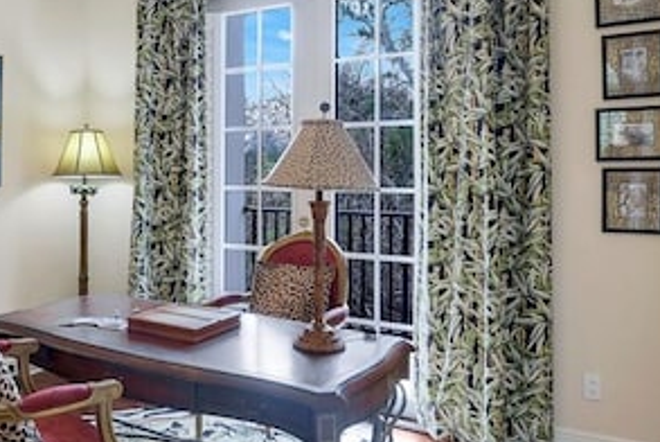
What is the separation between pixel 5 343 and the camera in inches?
87.2

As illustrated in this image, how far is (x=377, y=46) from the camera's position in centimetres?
370

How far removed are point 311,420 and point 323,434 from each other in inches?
1.8

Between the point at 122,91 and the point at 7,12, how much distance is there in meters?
0.87

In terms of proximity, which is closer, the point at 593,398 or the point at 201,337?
the point at 201,337

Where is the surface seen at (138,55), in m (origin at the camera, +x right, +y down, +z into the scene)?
(-1.20, -1.03, 3.96)

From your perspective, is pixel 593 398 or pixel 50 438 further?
pixel 593 398

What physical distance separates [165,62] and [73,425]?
241cm

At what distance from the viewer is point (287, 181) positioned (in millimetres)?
2121

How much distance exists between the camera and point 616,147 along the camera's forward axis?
3191 mm

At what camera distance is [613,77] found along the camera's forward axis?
3.17m

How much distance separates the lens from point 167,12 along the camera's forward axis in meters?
3.88

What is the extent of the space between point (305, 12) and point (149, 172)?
4.36ft

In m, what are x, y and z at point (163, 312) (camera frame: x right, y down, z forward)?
(-0.65, 0.35, 2.51)

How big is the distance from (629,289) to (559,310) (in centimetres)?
29

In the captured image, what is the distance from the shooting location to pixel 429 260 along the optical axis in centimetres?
340

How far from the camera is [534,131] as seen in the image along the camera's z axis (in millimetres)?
3225

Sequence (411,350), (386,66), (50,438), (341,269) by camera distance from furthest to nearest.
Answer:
(386,66) → (341,269) → (411,350) → (50,438)

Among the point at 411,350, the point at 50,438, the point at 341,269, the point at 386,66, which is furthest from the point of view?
the point at 386,66

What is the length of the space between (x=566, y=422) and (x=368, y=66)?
1.99 metres

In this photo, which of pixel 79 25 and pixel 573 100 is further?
pixel 79 25

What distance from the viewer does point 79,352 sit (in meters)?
2.20

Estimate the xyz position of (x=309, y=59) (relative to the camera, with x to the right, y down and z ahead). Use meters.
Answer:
(-0.13, -0.93, 3.84)
